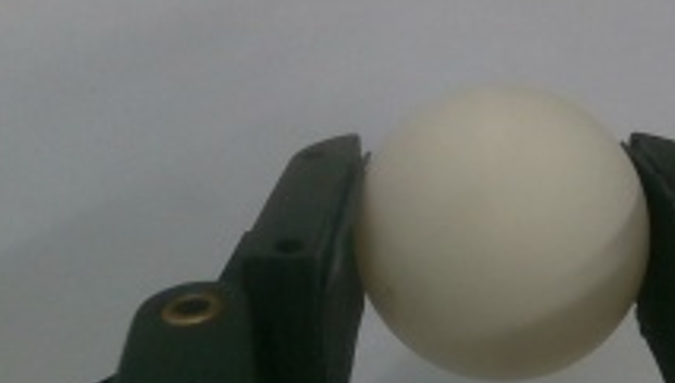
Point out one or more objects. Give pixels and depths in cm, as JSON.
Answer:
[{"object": "white ball", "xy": [502, 235], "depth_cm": 6.8}]

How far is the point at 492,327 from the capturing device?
0.078 m

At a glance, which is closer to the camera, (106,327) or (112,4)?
(106,327)

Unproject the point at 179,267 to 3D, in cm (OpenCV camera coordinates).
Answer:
(-3.6, 1.8, 16.9)

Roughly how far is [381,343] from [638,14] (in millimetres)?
156

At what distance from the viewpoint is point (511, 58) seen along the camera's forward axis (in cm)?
21.5

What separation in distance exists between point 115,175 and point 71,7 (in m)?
0.058

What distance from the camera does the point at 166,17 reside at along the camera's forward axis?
20.6 cm

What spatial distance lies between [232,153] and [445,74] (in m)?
0.069

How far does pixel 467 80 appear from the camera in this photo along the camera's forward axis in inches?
8.20

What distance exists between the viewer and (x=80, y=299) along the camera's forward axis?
6.42 inches

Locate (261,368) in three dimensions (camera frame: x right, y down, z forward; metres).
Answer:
(-0.008, 0.019, 0.079)

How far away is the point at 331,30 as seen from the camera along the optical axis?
0.211 metres

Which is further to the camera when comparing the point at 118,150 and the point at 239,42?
the point at 239,42

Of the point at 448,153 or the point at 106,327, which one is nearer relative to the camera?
the point at 448,153

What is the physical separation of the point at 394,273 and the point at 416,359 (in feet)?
0.279

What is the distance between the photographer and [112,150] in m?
0.182

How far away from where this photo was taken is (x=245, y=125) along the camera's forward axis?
7.51 inches
